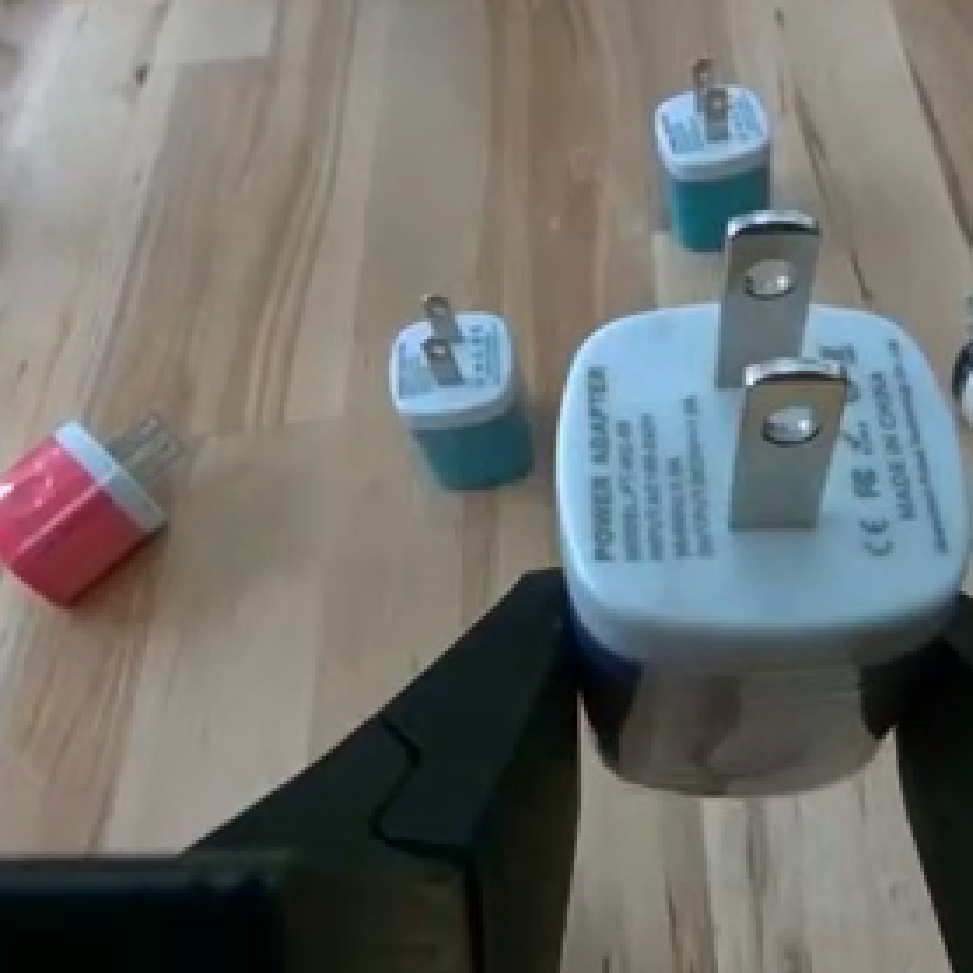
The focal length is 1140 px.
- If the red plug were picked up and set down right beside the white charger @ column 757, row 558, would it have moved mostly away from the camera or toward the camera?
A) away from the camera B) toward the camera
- B
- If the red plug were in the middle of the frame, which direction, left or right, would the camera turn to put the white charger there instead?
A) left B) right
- B
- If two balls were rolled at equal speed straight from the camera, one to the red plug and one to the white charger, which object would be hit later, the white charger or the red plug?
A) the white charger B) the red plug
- B
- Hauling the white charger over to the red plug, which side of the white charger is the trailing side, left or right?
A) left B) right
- B
